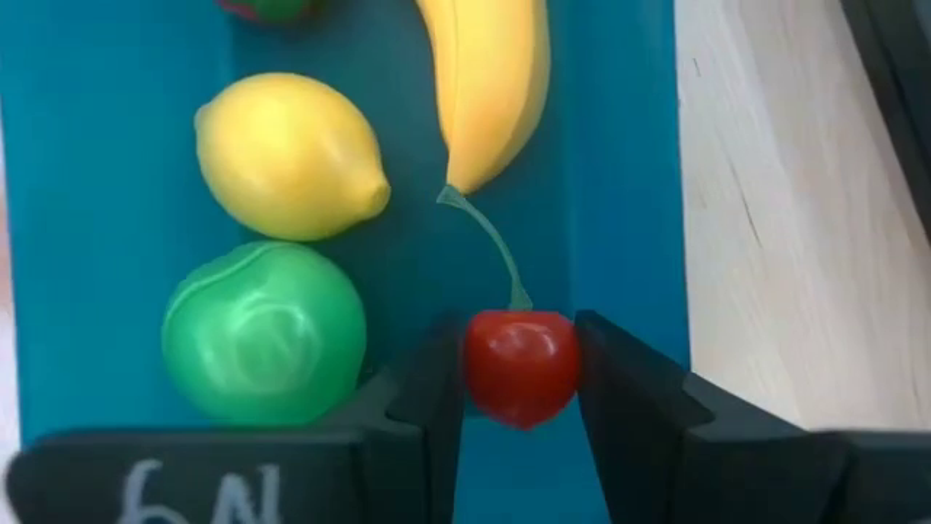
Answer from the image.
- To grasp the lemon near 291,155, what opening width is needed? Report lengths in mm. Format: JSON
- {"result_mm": 45}
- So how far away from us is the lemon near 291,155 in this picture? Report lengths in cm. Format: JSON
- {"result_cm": 11.2}
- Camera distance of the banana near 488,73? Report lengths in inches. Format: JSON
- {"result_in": 4.7}
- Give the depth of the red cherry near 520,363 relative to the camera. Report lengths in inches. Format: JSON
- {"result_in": 3.6}
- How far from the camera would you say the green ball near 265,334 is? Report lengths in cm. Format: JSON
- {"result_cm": 11.0}
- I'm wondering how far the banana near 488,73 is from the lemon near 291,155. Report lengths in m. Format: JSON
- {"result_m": 0.053}
